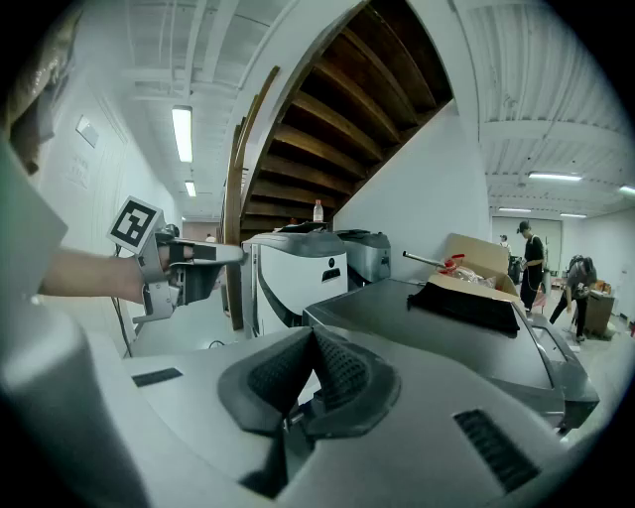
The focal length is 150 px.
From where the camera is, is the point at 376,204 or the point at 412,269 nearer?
the point at 412,269

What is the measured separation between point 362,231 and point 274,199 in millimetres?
971

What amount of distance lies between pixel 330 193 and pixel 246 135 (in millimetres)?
1144

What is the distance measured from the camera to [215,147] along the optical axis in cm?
193.3

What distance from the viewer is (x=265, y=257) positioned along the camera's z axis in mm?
753

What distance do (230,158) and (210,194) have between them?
3.313 m

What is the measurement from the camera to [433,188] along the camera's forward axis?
1169mm

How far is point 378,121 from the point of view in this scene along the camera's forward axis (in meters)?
0.993

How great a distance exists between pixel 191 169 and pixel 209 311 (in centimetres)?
293.1

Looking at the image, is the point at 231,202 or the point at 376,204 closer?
the point at 231,202

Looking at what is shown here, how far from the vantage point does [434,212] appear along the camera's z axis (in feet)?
3.937

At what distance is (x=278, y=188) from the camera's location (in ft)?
4.692

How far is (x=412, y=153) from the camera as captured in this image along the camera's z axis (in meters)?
1.229

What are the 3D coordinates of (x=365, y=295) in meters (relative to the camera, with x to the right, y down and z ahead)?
(0.177, 0.155, 0.512)

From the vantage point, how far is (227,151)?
211.1cm

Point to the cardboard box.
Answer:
[472,259]

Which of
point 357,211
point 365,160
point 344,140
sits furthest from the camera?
point 357,211

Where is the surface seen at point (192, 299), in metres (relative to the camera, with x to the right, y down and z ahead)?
(-0.202, 0.077, 0.199)
